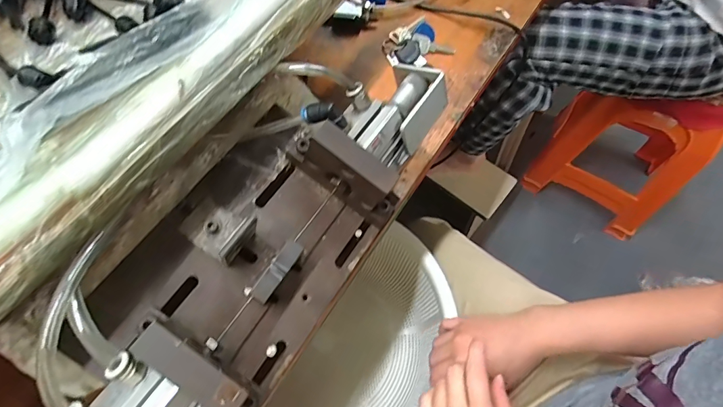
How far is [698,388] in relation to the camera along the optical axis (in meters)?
0.218

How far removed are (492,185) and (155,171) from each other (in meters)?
0.909

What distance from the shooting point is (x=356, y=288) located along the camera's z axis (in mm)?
665

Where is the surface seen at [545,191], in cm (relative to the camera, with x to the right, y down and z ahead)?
(56.3, -3.5, 120.3)

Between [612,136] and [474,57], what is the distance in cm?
106.6

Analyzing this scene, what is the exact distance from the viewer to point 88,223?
0.233m

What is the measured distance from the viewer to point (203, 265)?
1.014 feet

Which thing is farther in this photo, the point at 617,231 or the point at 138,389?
the point at 617,231

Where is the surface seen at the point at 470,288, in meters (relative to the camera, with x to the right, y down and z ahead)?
(0.148, 0.114, 0.537)

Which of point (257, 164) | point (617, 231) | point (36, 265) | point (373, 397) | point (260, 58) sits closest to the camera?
point (36, 265)

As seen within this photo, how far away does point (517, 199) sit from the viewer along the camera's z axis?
1.244 m

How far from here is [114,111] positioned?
0.248m

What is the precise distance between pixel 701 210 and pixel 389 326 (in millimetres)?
1156

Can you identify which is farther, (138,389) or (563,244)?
(563,244)

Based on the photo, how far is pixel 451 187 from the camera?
3.414 ft

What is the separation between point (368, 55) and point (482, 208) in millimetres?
678

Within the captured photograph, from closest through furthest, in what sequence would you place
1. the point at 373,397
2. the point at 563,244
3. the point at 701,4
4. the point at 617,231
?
the point at 373,397 → the point at 701,4 → the point at 617,231 → the point at 563,244

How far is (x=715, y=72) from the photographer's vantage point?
666 mm

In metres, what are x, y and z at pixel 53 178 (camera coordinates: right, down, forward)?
(-0.171, -0.014, 0.221)

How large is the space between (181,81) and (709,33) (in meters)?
0.814

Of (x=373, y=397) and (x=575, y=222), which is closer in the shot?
(x=373, y=397)

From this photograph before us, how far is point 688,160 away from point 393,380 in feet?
2.781

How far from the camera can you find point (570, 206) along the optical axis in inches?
47.66
